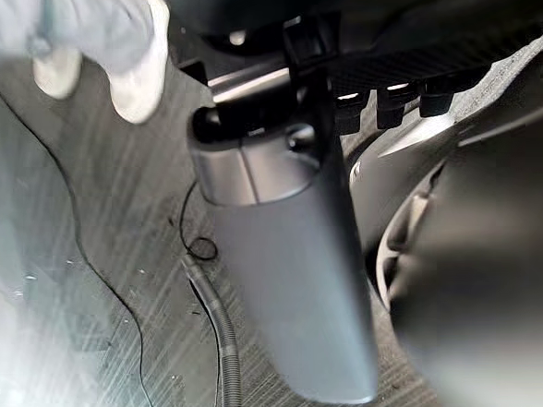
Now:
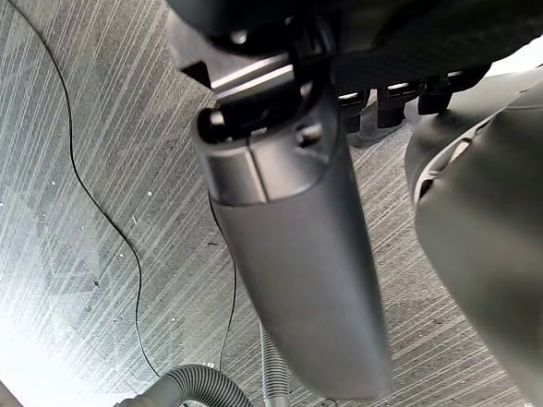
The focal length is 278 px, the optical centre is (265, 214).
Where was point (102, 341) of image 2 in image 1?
[120, 393]
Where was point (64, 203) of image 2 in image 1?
[78, 278]
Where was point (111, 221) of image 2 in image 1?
[115, 293]
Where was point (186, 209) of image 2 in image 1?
[171, 284]
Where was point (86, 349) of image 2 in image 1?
[108, 399]
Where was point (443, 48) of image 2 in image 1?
on the gripper
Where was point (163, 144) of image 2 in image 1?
[147, 232]
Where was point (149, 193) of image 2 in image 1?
[141, 270]
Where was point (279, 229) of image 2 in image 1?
moved
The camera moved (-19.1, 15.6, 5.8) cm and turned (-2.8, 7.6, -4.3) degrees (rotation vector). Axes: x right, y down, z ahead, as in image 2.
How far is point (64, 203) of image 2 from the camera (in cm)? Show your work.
Match in image 1: (78, 278)
Lens distortion: small
With the camera's turn undone = (78, 278) rotated by (2.8, -7.6, 4.3) degrees = (17, 253)
Disparity in y = 253 − 203 = 50 px
Pixels from centre = 253 − 214 = 39 px
Depth = (focal length × move down − pixels from centre × move ahead) ÷ disparity = (278 × 15.6 − 39 × 5.8) ÷ 50 = (4336.8 − 226.2) ÷ 50 = 4110.6 ÷ 50 = 82.2 cm
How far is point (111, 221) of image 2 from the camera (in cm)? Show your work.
Match in image 1: (115, 293)
Lens distortion: small
With the camera's turn undone = (115, 293) rotated by (2.8, -7.6, 4.3) degrees = (60, 271)
Disparity in x = 60 − 111 = -51 px
Pixels from centre = 60 − 265 = -205 px
Depth = (focal length × move right − pixels from centre × move ahead) ÷ disparity = (278 × (-19.1) − (-205) × 5.8) ÷ (-51) = (-5309.8 − (-1189)) ÷ (-51) = -4120.8 ÷ (-51) = 80.8 cm
